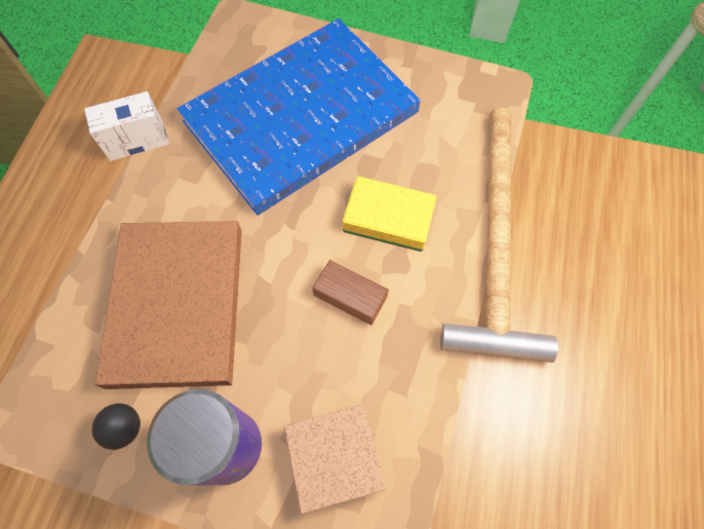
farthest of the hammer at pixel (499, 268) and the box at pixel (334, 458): the hammer
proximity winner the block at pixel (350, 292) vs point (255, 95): the block at pixel (350, 292)
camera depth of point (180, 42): 1693 mm
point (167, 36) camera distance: 1702 mm
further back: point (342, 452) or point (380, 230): point (380, 230)
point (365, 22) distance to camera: 1732 mm
